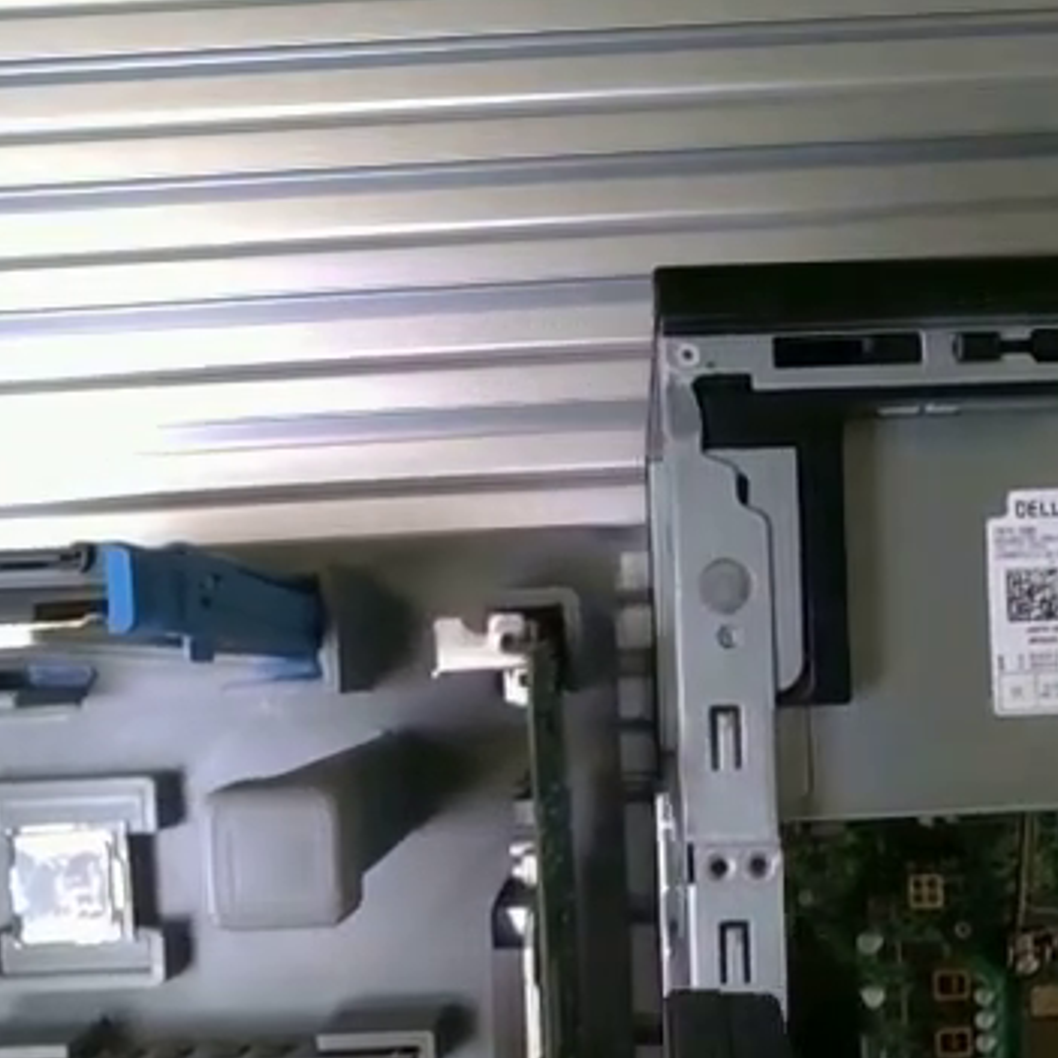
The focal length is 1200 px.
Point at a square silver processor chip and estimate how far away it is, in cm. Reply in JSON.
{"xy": [67, 866], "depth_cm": 36.1}
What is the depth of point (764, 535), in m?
0.210
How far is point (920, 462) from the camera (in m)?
0.225
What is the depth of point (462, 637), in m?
0.255
